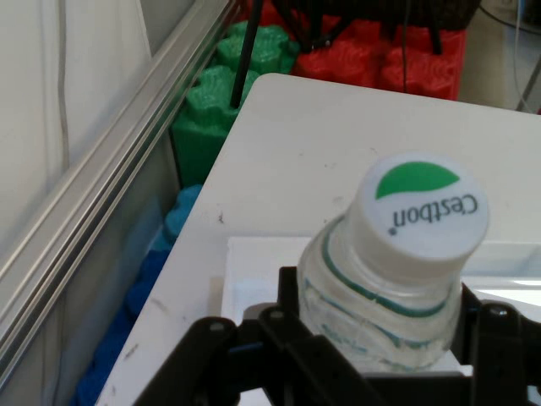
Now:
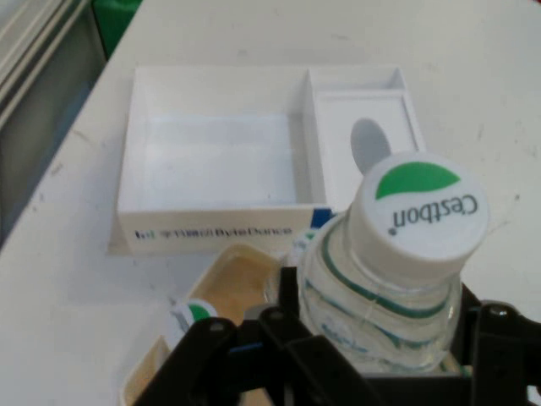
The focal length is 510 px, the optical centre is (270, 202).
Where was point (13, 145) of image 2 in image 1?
[78, 276]
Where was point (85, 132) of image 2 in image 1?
[165, 301]
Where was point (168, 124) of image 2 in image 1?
[258, 293]
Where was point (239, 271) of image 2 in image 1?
out of view
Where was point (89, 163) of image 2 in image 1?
[168, 344]
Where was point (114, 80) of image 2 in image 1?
[197, 233]
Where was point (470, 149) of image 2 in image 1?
out of view
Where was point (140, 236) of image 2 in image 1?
out of view
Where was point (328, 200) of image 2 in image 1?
out of view
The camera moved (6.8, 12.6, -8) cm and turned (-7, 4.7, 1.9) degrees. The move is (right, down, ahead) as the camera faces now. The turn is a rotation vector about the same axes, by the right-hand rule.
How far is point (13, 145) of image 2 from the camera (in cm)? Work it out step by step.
In image 1: (78, 276)
Lens distortion: small
With the camera's turn undone = (78, 276) rotated by (7, -4.7, -1.9) degrees = (33, 222)
Shift in y = 222 - 145 = 77 px
Pixels from centre = 222 - 202 = 20 px
Depth = (focal length * move down - pixels from centre * move ahead) / shift = (510 * 12.6 - 20 * (-8)) / 77 = (6426 - (-160)) / 77 = 6586 / 77 = 85.5 cm
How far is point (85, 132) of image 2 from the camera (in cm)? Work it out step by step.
In image 1: (165, 301)
Lens distortion: small
With the camera's turn undone = (165, 301) rotated by (7, -4.7, -1.9) degrees = (125, 243)
Shift in y = 243 - 132 = 111 px
Pixels from centre = 243 - 202 = 41 px
Depth = (focal length * move down - pixels from centre * move ahead) / shift = (510 * 12.6 - 41 * (-8)) / 111 = (6426 - (-328)) / 111 = 6754 / 111 = 60.8 cm
